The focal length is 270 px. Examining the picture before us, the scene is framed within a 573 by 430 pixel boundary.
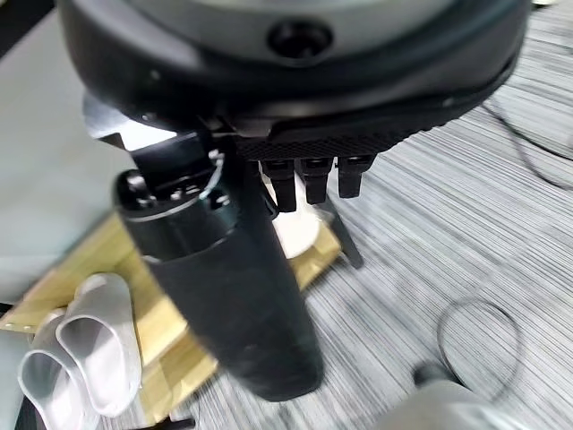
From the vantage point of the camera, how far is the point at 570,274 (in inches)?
19.65

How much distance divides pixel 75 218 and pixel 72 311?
167 millimetres

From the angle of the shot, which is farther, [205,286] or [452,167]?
[452,167]

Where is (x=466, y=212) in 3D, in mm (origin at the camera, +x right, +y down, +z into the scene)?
(418, -25, 620)

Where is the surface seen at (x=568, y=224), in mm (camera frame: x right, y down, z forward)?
(568, 1, 534)

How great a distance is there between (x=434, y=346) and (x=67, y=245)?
725 millimetres

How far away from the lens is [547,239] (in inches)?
21.23

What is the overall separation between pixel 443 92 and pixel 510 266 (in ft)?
2.178

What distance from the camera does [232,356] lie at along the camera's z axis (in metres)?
0.081

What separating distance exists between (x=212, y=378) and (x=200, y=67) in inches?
30.21

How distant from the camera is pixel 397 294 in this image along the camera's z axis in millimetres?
600

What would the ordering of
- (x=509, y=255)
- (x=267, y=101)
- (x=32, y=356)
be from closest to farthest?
(x=267, y=101), (x=32, y=356), (x=509, y=255)

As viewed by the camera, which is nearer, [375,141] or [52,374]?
[375,141]

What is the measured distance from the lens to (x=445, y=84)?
0.048 meters

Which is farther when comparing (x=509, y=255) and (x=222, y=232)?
(x=509, y=255)

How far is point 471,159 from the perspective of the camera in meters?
0.665

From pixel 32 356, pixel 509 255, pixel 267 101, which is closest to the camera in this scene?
pixel 267 101

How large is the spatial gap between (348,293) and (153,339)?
0.417 metres

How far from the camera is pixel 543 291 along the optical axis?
506 mm

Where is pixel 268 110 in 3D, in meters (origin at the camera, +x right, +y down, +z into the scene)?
(-0.003, -0.021, 0.050)

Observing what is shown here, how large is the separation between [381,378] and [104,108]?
0.631 meters

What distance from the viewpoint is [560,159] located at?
587 millimetres

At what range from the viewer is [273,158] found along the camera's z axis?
0.068m
